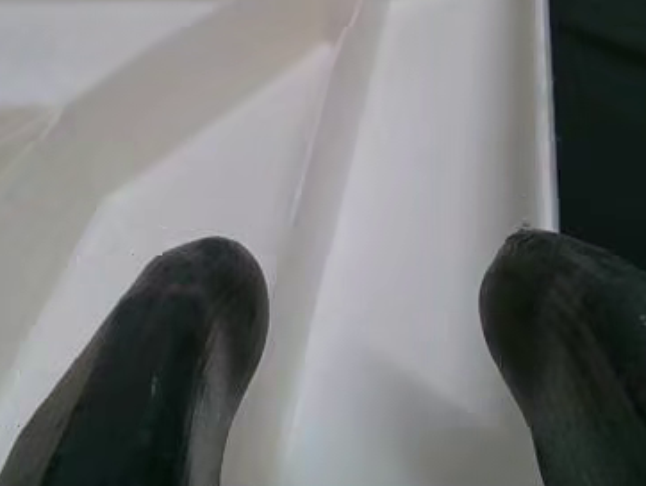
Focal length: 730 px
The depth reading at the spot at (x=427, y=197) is 169 millimetres.
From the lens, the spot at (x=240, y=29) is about 205 millimetres away.
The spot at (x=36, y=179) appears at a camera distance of 171 millimetres.
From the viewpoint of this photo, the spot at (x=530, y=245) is 91 millimetres away.
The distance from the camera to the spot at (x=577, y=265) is 80 millimetres.
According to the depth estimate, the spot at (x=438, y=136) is 184 millimetres from the camera.
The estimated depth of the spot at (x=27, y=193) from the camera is 168 millimetres.
